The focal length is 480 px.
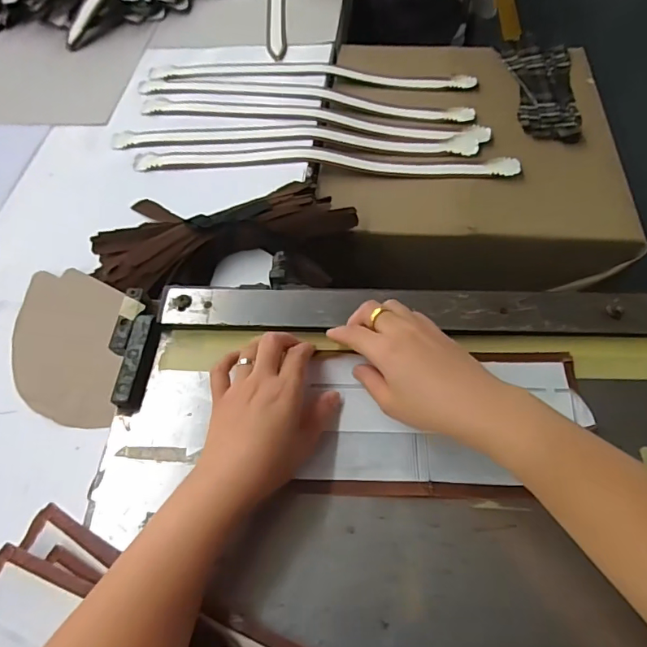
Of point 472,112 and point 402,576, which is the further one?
point 472,112

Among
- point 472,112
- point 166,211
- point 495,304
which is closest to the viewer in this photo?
point 495,304

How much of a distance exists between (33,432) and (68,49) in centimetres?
77.5

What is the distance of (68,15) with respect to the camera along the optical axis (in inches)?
36.89

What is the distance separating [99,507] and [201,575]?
0.112m

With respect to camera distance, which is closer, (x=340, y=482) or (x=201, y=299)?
(x=340, y=482)

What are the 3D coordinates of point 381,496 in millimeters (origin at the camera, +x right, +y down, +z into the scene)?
(41, 122, 338)

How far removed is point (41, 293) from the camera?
61.3 centimetres

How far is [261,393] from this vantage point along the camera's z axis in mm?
331

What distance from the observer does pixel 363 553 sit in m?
0.316

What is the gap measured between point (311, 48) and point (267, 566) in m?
0.868

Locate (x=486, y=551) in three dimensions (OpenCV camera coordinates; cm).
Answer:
(10.9, 15.2, 31.9)

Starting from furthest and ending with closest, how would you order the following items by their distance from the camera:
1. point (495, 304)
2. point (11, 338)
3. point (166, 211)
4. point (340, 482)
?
point (166, 211), point (11, 338), point (495, 304), point (340, 482)

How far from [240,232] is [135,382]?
0.266m

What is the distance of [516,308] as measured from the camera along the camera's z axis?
0.400 metres

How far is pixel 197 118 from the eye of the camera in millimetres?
792

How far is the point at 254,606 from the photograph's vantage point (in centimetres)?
30.3

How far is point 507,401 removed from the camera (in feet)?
0.939

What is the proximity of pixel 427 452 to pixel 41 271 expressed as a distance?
55.0 cm

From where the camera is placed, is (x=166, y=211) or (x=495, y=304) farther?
(x=166, y=211)

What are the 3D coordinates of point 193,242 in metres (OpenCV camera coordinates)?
(-0.160, -0.099, 0.586)

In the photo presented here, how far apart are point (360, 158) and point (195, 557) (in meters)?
0.617

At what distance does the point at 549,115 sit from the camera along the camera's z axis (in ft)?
2.473
